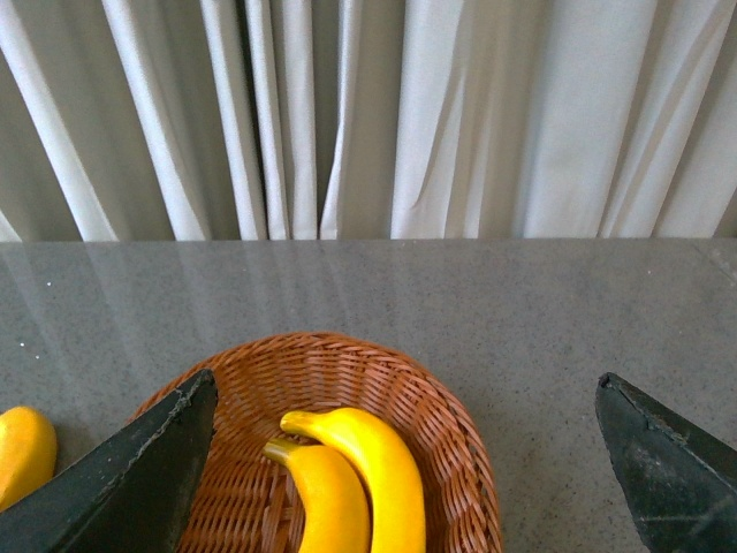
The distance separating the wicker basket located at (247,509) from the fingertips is twenty-six centimetres.
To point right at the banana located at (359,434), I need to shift one centimetre to the left and eighteen centimetres down.
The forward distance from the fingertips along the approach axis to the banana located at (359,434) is fourteen centimetres.
